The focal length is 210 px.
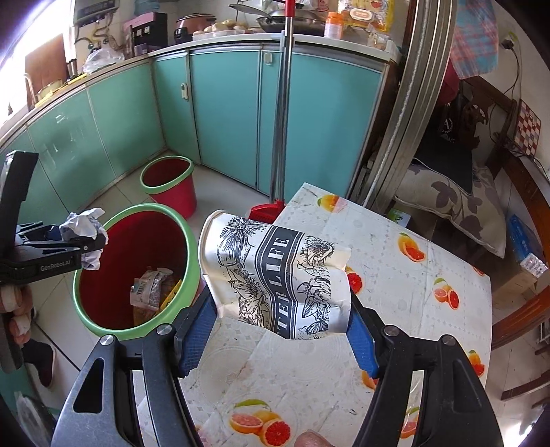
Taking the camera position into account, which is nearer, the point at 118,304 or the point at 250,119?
the point at 118,304

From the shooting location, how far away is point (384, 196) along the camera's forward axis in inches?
16.72

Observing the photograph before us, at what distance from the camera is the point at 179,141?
45.65 inches

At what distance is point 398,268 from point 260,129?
0.715 meters

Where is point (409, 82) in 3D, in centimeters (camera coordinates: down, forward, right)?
(-25.6, 23.8, 22.9)

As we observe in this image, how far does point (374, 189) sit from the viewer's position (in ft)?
1.412

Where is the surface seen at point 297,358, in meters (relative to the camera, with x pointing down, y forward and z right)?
(0.162, 0.239, 0.028)

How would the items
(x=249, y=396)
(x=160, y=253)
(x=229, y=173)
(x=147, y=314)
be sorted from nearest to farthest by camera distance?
(x=249, y=396)
(x=147, y=314)
(x=160, y=253)
(x=229, y=173)

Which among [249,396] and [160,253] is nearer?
[249,396]

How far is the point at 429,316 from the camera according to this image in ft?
0.892

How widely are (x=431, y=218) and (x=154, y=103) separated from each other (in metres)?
1.599

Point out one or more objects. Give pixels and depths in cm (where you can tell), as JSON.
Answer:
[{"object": "cluttered counter", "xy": [240, 31]}, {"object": "cushion", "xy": [457, 203], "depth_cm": 46.2}, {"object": "fruit-print cloth", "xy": [395, 275], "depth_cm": 32.3}]

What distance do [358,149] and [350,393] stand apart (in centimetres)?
65.0

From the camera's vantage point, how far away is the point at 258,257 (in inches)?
3.81

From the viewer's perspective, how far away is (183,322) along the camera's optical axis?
76 mm

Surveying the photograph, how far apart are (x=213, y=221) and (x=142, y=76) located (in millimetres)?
1391

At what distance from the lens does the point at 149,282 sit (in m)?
0.356

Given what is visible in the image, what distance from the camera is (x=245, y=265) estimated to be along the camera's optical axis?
9.9cm
